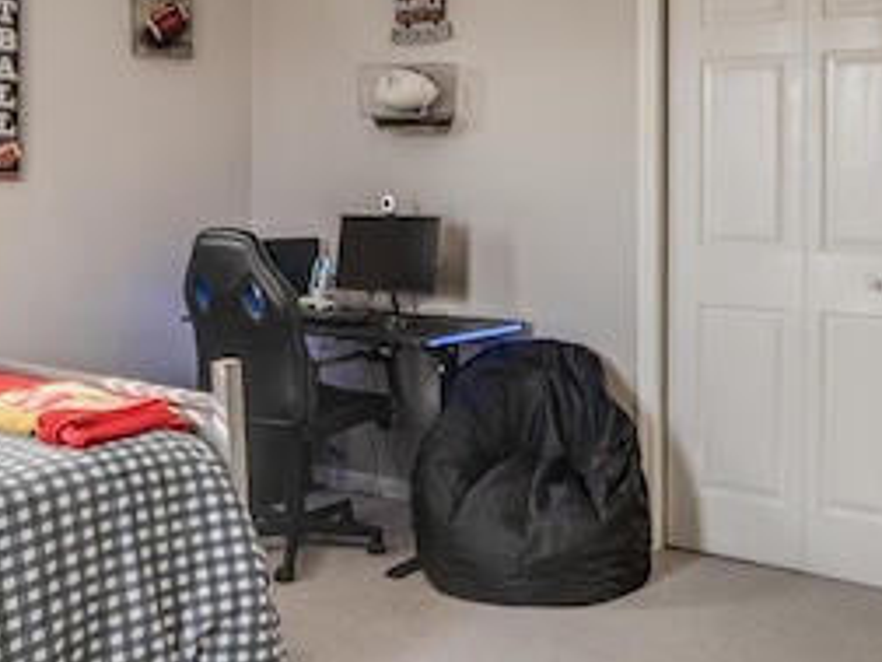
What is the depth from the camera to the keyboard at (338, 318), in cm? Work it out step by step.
Edges: (301, 314), (388, 316)
True span across the view ≈ 29.4 cm
Span in the image = √((388 - 301)² + (316 - 314)²) = 87 px
Focal length ≈ 1050 px
Depth = focal length · true span / span in the image = 1050 · 29.4 / 87 = 354.8 cm
